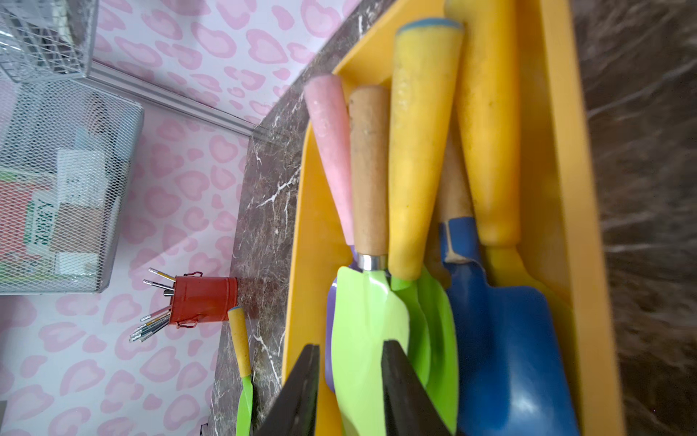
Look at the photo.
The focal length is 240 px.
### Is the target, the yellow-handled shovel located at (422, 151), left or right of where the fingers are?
right

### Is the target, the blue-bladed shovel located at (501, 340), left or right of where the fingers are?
right

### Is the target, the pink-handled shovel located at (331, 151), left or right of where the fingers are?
left

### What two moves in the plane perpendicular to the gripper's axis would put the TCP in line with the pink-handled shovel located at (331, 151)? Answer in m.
0.010 m left; 0.054 m up

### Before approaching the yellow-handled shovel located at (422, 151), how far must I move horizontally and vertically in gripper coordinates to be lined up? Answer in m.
0.031 m right; 0.066 m up

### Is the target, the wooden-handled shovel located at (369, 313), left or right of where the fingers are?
right

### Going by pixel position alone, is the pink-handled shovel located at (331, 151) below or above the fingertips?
above

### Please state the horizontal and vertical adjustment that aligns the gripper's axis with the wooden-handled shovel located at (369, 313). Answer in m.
0.013 m right; 0.022 m down

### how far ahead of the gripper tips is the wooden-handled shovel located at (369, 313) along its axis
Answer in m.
0.041 m

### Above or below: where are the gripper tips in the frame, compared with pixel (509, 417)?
above

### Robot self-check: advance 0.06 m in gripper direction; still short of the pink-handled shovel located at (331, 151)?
yes

